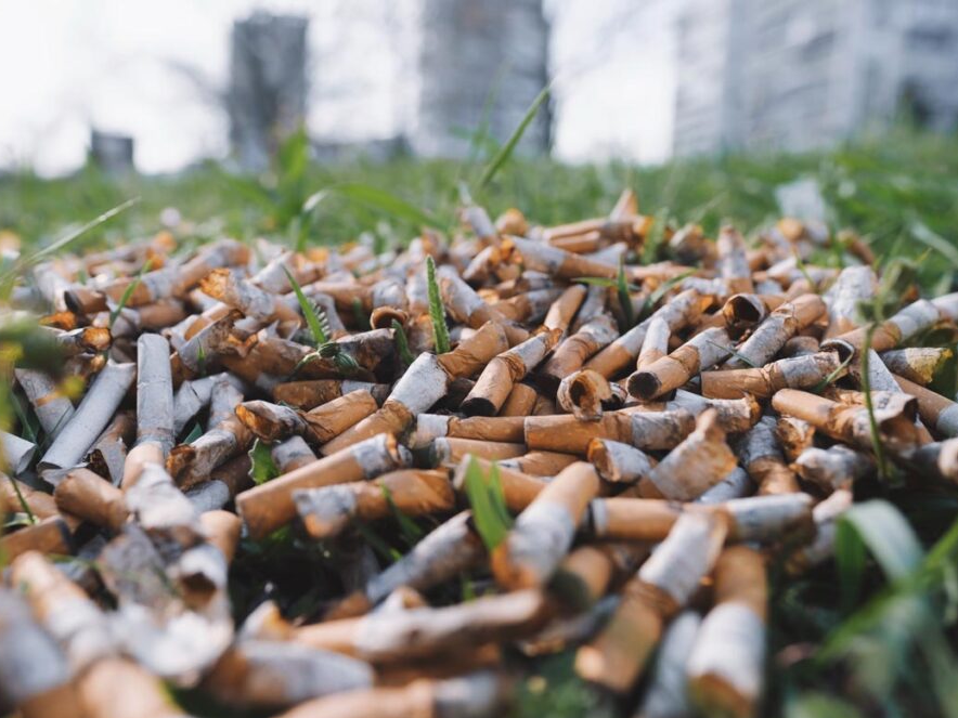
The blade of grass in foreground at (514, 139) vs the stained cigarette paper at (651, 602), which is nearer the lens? the stained cigarette paper
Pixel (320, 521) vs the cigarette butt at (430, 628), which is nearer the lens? the cigarette butt at (430, 628)
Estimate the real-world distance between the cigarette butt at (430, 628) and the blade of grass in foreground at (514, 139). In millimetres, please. 167 mm
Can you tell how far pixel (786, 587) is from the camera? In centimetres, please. 14.7 cm
